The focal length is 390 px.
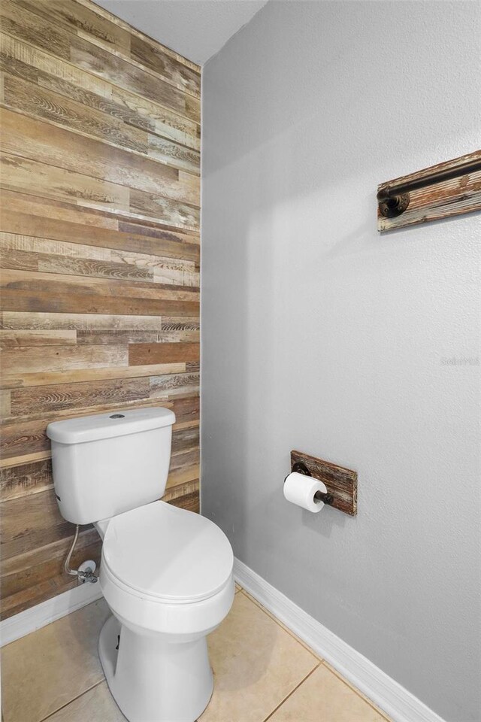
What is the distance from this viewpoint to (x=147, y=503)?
5.00 feet

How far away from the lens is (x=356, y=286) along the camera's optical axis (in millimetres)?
1211

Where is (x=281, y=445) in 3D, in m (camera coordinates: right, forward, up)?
(0.16, 1.50, -0.33)

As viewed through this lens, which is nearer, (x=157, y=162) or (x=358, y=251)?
(x=358, y=251)

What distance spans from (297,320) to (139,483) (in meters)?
0.85

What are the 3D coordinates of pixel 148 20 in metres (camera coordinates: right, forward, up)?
(-0.37, 1.56, 1.37)

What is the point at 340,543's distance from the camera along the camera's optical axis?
1300 millimetres

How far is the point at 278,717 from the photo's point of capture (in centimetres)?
117

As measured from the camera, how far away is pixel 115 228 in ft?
5.22

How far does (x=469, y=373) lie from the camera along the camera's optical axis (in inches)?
38.5

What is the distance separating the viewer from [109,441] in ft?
4.57

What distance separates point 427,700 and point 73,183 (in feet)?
6.67

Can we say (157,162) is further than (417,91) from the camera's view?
Yes

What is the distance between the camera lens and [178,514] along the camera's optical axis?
1.42 metres

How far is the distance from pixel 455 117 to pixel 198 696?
1.77m

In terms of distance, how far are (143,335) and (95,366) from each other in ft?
0.81

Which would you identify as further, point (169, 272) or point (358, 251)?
point (169, 272)

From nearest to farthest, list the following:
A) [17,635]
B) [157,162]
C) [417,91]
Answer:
[417,91]
[17,635]
[157,162]

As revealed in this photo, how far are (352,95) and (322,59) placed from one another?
206 mm

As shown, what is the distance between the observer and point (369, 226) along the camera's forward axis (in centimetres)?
117

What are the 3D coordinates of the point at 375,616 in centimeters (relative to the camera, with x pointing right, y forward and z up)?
(42, 121, -79)

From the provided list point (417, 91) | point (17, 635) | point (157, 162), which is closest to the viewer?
point (417, 91)

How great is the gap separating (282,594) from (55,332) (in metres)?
1.34
